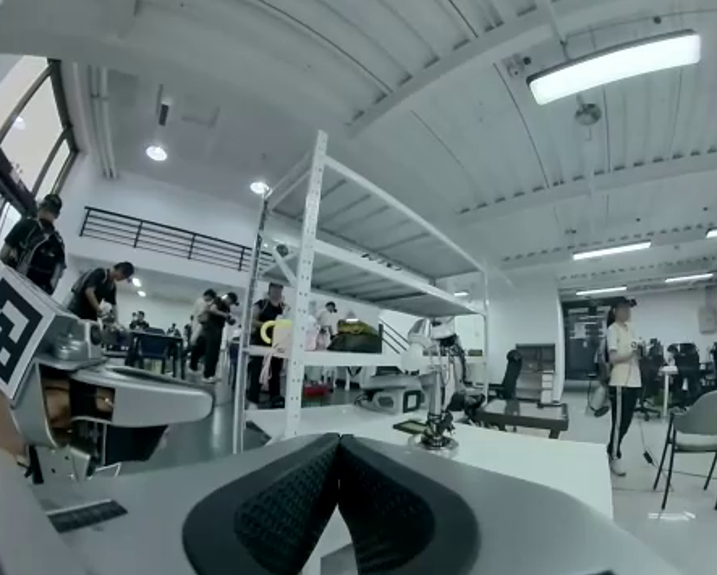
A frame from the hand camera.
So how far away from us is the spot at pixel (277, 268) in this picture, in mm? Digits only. 1225
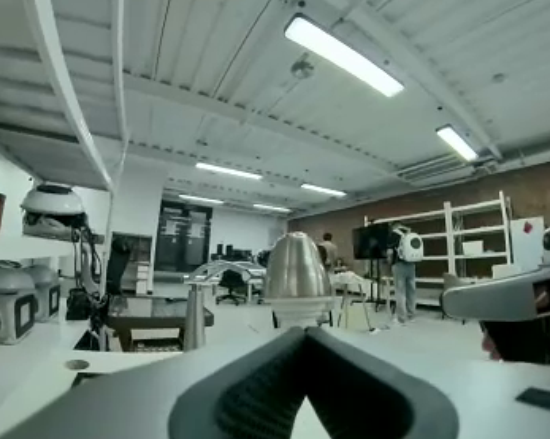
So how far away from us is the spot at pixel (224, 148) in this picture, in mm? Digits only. 4036
